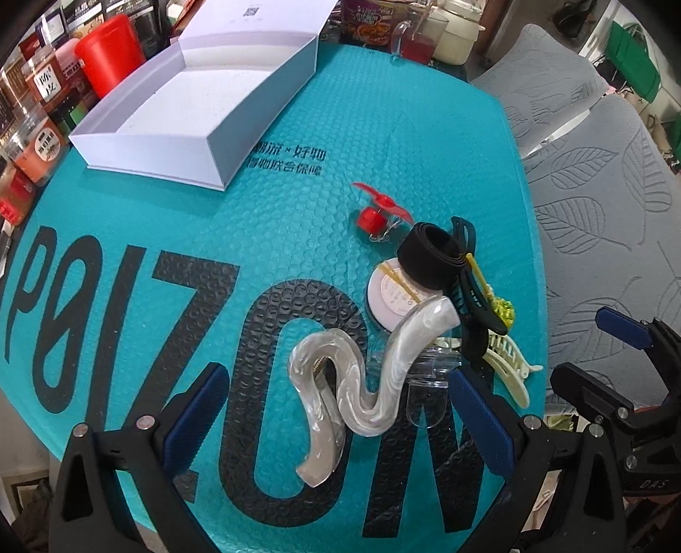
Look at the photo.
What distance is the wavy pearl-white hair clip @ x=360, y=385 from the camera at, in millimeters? 123
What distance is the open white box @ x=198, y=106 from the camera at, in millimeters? 233
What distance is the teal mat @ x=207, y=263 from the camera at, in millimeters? 175
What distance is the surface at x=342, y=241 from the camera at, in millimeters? 193
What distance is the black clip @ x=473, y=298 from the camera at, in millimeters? 160
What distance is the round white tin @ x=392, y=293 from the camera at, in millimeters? 170
